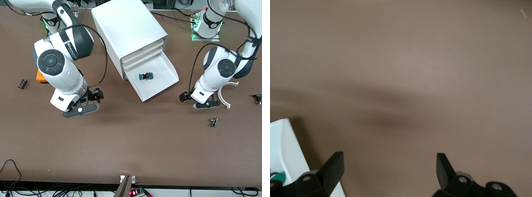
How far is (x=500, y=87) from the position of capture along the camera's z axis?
427mm

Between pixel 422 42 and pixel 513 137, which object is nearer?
pixel 422 42

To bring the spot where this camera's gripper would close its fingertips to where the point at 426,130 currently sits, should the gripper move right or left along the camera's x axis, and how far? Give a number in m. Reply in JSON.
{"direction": "right", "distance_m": 0.080}

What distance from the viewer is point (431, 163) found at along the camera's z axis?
1.503 ft

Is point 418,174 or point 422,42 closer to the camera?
point 422,42

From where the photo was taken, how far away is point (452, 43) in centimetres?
41.5

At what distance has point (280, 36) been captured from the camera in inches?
16.58

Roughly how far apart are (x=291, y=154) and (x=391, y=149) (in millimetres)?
247

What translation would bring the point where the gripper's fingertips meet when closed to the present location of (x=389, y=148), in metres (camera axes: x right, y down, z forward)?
(-0.025, 0.083, 0.291)

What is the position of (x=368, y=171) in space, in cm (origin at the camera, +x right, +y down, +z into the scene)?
(-9.9, 21.4, 46.6)

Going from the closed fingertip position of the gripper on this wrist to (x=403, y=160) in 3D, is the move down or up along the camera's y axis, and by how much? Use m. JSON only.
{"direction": "down", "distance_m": 0.118}

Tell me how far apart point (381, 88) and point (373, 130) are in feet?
0.398

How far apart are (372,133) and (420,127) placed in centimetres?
13.5

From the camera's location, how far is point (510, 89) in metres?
0.427

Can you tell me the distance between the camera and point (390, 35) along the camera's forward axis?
16.34 inches

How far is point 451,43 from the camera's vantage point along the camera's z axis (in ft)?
1.361

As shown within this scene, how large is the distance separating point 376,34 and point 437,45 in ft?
0.539

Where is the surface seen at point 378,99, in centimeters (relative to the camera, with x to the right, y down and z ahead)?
(-6.5, 0.1, 43.7)

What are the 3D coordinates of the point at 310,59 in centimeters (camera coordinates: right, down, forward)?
(-24.8, -10.7, 42.7)

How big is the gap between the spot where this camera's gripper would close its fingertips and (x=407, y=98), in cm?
28.0

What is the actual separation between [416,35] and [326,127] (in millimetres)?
357

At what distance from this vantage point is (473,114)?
0.437m

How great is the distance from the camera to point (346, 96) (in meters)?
0.438

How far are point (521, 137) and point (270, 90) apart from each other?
2.357 feet
